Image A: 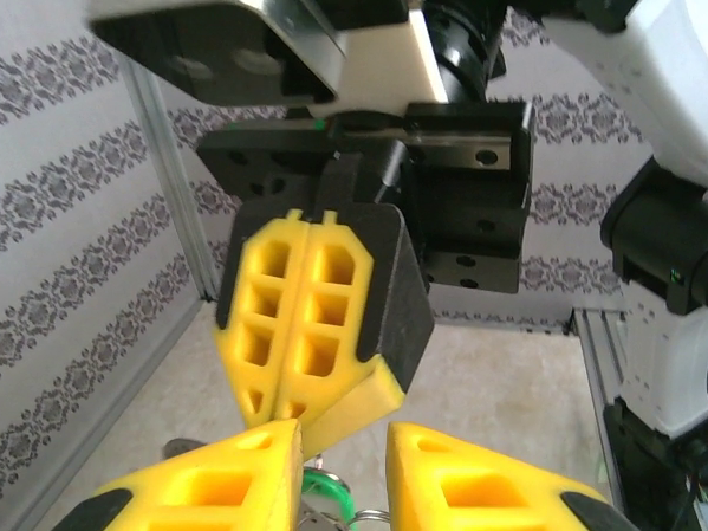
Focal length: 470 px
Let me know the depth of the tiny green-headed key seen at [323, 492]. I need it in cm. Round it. ~13 cm.
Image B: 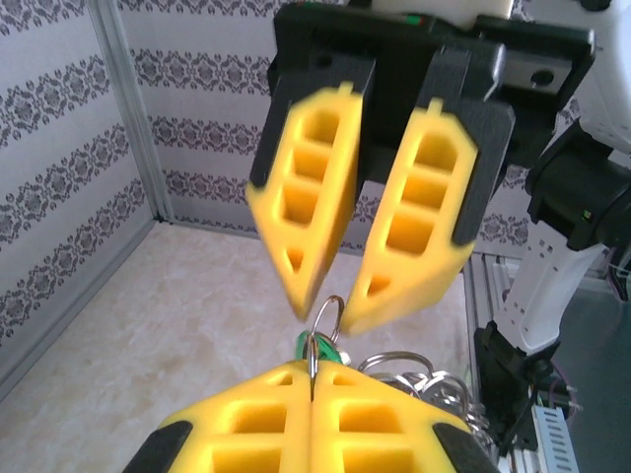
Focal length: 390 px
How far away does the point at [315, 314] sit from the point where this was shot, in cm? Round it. ~71 cm.
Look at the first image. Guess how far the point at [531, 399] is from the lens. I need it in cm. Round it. ~68 cm.
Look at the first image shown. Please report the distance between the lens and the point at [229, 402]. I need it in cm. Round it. ~73 cm.
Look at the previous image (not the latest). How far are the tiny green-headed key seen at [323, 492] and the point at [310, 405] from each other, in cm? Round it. ~3 cm.
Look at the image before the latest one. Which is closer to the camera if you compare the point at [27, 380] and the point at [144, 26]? The point at [144, 26].
